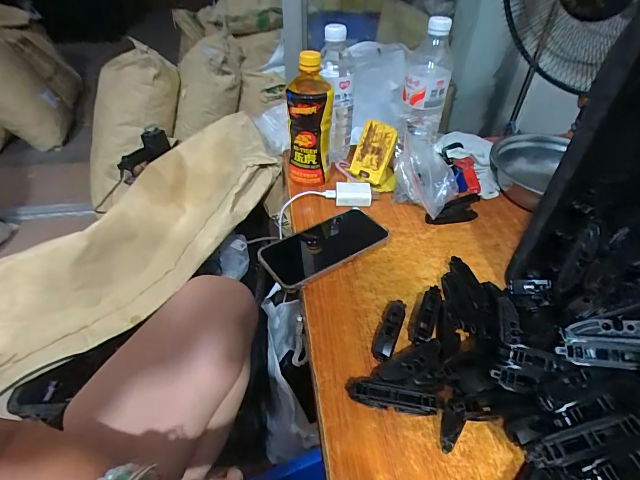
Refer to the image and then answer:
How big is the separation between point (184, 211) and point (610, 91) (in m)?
0.729

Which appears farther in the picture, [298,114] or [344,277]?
[298,114]

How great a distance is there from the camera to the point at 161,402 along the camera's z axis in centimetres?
34.4

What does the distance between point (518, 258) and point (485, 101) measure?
1.505 m

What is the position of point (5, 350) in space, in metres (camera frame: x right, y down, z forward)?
(-0.585, 0.205, 0.676)

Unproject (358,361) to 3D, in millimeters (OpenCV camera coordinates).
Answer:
(39, 122, 366)

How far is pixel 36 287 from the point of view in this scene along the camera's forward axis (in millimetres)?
691

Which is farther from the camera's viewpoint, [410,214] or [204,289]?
[410,214]

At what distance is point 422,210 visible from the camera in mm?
549

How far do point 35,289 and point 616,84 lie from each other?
0.896 m

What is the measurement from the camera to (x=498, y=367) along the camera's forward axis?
0.301m

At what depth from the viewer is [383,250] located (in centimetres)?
48.8

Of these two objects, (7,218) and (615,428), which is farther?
(7,218)

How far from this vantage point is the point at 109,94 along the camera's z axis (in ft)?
4.174

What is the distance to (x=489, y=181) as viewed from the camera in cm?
58.6

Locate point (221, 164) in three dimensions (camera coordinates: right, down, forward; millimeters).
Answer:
(-215, -165, 795)

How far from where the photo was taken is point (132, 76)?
4.070 ft

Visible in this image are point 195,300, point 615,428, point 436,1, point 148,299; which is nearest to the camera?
point 615,428

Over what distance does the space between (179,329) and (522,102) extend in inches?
58.14

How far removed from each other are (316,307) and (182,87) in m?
1.188

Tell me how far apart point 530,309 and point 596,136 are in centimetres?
17.4

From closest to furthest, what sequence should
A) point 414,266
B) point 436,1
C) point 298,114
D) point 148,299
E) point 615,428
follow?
point 615,428
point 414,266
point 298,114
point 148,299
point 436,1

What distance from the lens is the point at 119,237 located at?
2.438 feet
